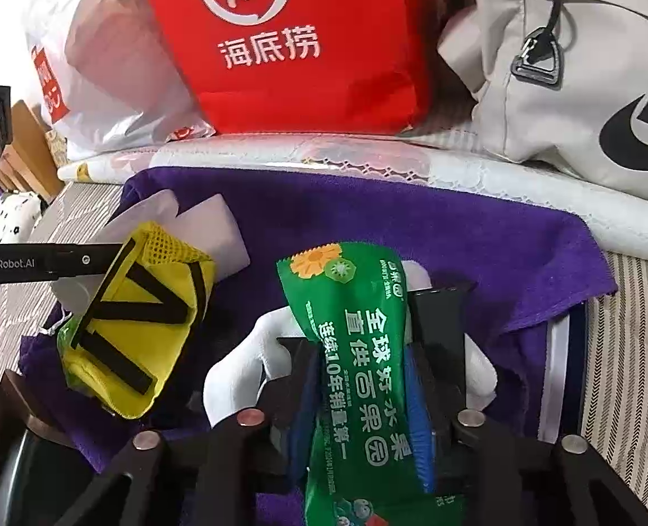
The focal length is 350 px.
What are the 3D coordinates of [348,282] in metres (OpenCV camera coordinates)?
(0.009, 0.007, 0.129)

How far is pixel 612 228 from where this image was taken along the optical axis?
0.149 meters

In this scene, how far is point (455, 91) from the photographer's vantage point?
0.277 metres

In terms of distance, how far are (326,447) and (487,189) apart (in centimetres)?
15.3

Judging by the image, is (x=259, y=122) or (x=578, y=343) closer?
(x=578, y=343)

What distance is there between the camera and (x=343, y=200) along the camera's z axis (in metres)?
0.204

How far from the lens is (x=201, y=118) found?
0.349m

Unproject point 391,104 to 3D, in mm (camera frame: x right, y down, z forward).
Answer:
(50, -122, 244)

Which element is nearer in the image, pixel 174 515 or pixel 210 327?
pixel 174 515

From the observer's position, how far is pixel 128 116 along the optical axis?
0.303m

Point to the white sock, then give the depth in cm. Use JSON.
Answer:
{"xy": [247, 365], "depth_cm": 12.3}

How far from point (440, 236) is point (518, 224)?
4.4cm

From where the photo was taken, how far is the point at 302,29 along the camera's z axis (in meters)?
0.211

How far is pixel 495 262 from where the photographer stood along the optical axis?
0.170 meters

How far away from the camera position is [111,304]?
17.0cm

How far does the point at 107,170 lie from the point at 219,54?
0.184 m

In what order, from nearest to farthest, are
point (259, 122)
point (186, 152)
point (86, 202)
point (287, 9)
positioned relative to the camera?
point (287, 9), point (186, 152), point (259, 122), point (86, 202)

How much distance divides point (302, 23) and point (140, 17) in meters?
0.205
